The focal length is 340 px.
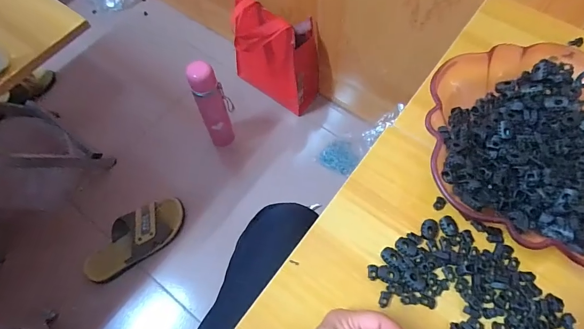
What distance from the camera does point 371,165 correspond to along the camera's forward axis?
413mm

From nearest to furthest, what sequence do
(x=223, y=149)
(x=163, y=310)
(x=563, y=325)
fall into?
(x=563, y=325) → (x=163, y=310) → (x=223, y=149)

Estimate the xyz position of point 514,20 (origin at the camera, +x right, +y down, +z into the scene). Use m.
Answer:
(0.327, -0.212, 0.507)

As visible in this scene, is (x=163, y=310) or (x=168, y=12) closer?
(x=163, y=310)

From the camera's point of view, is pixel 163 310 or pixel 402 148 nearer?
pixel 402 148

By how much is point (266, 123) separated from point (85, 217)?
1.914ft

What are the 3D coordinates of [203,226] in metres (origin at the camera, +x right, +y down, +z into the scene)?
(-0.227, 0.159, 0.887)

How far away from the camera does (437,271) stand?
35.3 centimetres

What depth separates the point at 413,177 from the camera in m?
0.41

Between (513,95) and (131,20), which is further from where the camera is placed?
(131,20)

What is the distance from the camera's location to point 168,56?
1.32 metres

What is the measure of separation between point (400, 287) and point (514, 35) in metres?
0.39

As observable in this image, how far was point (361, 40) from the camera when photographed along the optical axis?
0.78 meters

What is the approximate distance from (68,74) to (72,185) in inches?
17.07

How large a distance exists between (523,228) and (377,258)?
0.467 feet

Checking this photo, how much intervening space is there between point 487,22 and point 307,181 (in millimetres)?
625

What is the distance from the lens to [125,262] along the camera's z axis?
0.82 meters

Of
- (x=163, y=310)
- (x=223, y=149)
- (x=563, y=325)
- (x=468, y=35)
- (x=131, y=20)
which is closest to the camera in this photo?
(x=563, y=325)

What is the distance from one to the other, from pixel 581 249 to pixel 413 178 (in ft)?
0.54

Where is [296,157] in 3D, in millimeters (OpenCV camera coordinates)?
(12, -20, 1010)

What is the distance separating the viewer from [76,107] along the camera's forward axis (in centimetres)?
118.7

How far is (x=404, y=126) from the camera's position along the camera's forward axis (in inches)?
17.26

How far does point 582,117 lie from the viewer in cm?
39.4
